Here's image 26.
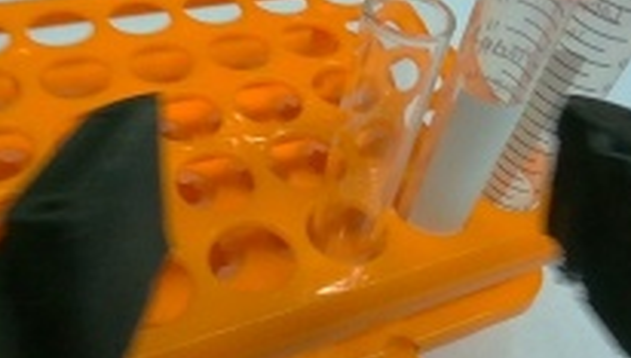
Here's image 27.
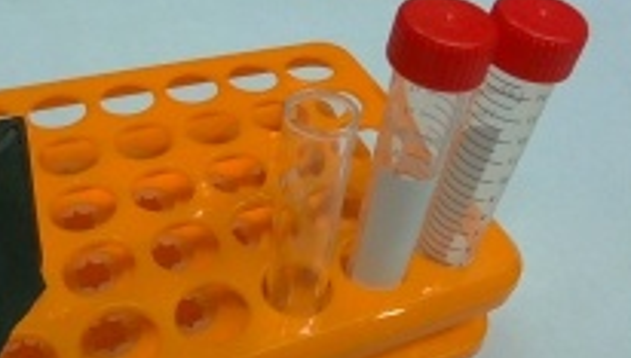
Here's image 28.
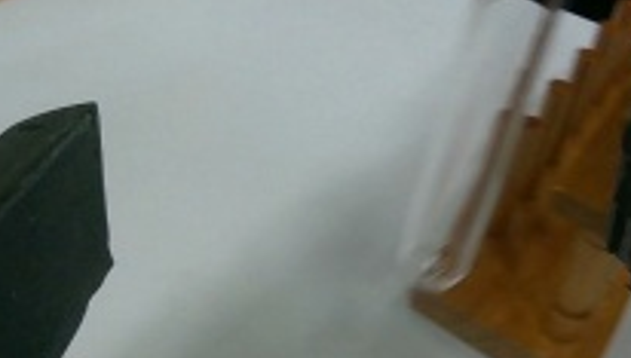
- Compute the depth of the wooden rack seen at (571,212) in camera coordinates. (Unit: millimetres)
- 195mm
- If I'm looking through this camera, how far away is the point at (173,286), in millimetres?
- 262mm
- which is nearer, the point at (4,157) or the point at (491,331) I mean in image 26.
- The point at (4,157)
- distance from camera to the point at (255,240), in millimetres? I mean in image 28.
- 283mm
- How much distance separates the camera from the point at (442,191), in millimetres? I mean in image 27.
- 173mm
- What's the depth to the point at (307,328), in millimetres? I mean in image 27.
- 166mm
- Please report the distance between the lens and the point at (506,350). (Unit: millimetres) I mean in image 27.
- 224mm
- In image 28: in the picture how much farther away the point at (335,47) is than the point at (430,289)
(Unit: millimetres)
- 143mm
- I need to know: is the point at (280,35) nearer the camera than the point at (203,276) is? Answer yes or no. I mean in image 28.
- No
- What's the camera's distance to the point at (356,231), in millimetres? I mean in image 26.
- 141mm
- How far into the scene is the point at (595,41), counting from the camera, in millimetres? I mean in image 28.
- 296mm
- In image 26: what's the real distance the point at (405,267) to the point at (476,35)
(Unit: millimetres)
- 53mm
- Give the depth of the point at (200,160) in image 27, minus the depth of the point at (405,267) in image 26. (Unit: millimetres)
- 56mm
